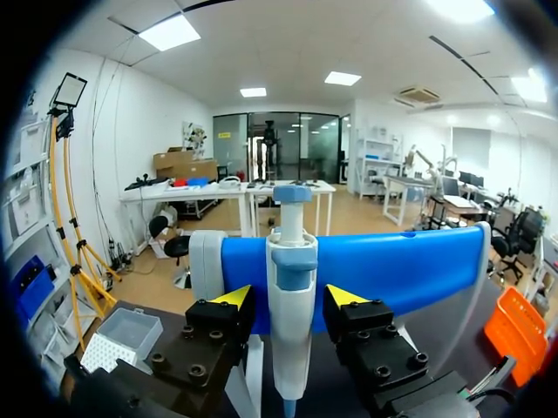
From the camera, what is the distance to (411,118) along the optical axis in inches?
144.86

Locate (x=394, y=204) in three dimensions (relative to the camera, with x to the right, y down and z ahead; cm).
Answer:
(243.2, -32.0, 375.3)

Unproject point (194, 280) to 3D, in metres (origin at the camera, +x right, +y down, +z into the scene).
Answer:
(-0.057, 0.038, 0.099)

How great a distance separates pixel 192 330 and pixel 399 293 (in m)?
0.137

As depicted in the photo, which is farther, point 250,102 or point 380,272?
point 250,102

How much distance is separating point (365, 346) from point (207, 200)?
3.484 meters

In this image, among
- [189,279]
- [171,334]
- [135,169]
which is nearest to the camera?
[171,334]

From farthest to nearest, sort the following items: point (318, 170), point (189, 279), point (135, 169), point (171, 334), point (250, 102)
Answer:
point (318, 170) → point (250, 102) → point (135, 169) → point (189, 279) → point (171, 334)

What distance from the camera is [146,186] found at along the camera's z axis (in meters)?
1.467

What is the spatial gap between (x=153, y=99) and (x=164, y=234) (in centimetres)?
237.2

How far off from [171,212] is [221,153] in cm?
353.4

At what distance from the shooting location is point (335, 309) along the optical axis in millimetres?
82

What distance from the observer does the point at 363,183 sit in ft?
13.498

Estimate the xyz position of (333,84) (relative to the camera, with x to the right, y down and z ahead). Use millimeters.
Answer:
(961, -2845, 3118)

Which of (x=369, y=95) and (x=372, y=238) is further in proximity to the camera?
(x=369, y=95)

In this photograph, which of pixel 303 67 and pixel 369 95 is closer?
pixel 303 67

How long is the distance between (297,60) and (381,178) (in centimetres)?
307.2

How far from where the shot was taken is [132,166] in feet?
6.110

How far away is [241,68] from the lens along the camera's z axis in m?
2.357

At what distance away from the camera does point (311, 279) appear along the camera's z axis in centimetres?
8.3

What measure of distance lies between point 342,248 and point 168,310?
61.72 inches

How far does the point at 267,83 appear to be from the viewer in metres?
3.205

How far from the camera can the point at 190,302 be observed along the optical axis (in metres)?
1.241
